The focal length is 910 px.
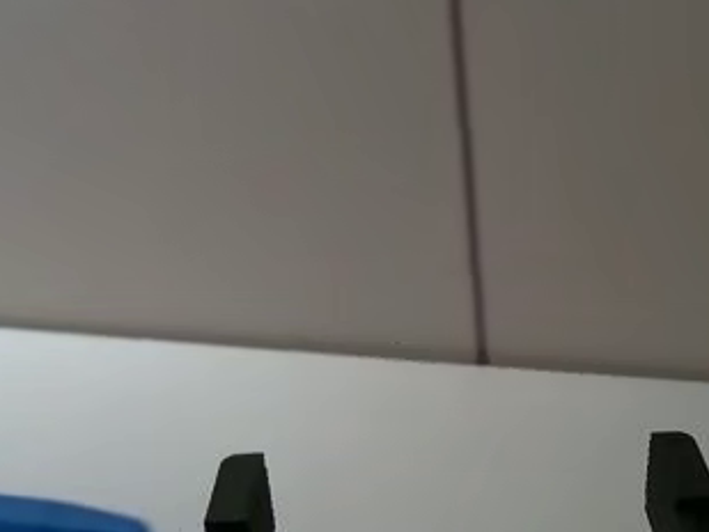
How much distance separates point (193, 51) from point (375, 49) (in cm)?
11.2

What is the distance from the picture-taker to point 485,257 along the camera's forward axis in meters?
0.53

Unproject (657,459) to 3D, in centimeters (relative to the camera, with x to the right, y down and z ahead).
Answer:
(5.6, 3.6, 16.5)

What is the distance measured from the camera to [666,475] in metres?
0.16

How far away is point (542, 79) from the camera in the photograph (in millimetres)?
466

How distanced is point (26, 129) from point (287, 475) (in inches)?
11.39

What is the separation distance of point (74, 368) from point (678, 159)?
16.22 inches

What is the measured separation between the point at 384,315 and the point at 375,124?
0.430 ft

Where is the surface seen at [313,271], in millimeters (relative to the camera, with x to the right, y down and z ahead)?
(-25, 3, 584)

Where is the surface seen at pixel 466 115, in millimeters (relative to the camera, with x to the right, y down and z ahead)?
(62, -83, 492)

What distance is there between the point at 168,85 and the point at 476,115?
18.9 centimetres

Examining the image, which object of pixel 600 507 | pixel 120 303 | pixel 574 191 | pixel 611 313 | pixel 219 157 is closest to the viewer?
pixel 600 507

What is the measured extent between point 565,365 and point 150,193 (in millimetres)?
288

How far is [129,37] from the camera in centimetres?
54.3

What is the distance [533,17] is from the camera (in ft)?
1.48

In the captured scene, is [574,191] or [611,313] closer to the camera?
[574,191]

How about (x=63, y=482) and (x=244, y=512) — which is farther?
(x=63, y=482)

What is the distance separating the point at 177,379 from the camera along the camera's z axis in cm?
59.9

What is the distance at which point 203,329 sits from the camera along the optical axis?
25.22 inches

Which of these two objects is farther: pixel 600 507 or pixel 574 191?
pixel 574 191

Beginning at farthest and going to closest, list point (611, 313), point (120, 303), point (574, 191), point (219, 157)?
point (120, 303) > point (219, 157) > point (611, 313) > point (574, 191)

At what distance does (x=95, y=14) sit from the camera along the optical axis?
1.781ft

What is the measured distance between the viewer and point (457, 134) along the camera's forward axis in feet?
1.64
